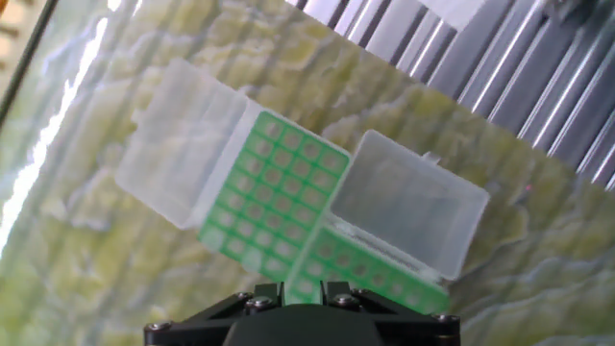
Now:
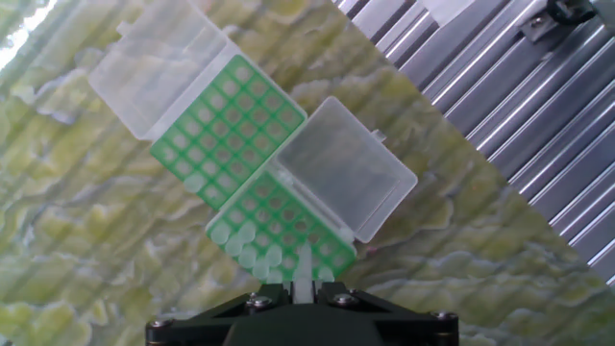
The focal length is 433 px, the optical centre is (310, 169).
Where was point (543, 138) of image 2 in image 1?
[602, 115]
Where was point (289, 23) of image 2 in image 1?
[302, 68]
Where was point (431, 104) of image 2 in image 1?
[471, 111]
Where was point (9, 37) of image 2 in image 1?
[29, 155]
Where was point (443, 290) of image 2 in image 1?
[543, 306]
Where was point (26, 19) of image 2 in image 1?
[42, 131]
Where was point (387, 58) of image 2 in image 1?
[412, 76]
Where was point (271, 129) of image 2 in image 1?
[316, 179]
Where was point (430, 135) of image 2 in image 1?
[480, 142]
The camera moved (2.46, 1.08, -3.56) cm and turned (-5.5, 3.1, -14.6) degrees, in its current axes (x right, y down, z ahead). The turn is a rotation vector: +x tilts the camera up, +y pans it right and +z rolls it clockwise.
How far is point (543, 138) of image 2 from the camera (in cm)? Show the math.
Same point in image 1: (602, 115)
Lens distortion: small
With the camera's turn undone = (602, 115) rotated by (5.5, -3.1, 14.6) degrees = (581, 146)
Parallax in x = 581 - 543 = 38 px
Pixels from centre = 581 - 310 = 271 px
Depth = (focal length * move right - pixels from centre * move ahead) / parallax = (433 * 2.46 - 271 * (-3.56)) / 38 = (1065.18 - (-964.76)) / 38 = 2029.94 / 38 = 53.4 cm
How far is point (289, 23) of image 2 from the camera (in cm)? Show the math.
Same point in image 1: (302, 68)
Lens distortion: small
With the camera's turn undone = (302, 68) rotated by (5.5, -3.1, 14.6) degrees = (310, 22)
Parallax in x = 310 - 289 = 21 px
Pixels from centre = 310 - 310 = 0 px
Depth = (focal length * move right - pixels from centre * move ahead) / parallax = (433 * 2.46 - 0 * (-3.56)) / 21 = (1065.18 - 0) / 21 = 1065.18 / 21 = 50.7 cm
